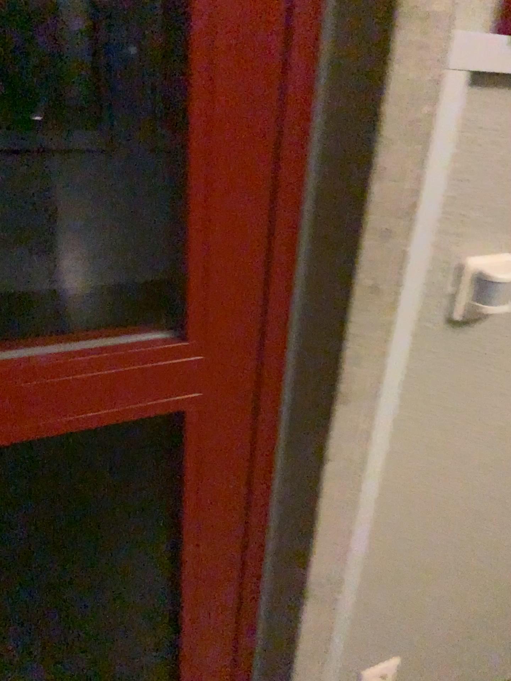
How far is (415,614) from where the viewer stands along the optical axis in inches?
41.3

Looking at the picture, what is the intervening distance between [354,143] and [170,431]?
69.0 inches

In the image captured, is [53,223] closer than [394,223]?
No

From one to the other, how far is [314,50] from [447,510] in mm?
736

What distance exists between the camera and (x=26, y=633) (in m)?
1.49

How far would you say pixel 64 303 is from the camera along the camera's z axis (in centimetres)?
331

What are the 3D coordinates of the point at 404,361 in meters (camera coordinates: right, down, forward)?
(0.19, 0.04, 0.72)

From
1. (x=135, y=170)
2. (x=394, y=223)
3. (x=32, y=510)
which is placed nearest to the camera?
(x=394, y=223)

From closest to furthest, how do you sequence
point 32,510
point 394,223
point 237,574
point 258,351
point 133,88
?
point 394,223
point 258,351
point 237,574
point 32,510
point 133,88

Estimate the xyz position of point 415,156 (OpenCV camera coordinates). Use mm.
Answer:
(159, -174, 560)

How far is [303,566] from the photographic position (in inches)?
32.2

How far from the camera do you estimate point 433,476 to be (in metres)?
0.87

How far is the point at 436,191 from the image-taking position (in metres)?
0.61

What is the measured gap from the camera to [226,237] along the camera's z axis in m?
0.59

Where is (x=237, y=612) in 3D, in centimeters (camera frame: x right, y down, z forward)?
(-3, 44, 90)

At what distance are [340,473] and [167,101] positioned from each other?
280 cm

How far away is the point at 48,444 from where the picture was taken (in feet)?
7.07

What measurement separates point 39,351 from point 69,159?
107 inches

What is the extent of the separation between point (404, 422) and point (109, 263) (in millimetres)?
2840

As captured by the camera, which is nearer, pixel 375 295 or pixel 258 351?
pixel 375 295

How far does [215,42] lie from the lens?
0.50 metres

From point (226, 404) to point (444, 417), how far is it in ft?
1.10

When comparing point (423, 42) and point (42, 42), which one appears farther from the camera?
point (42, 42)
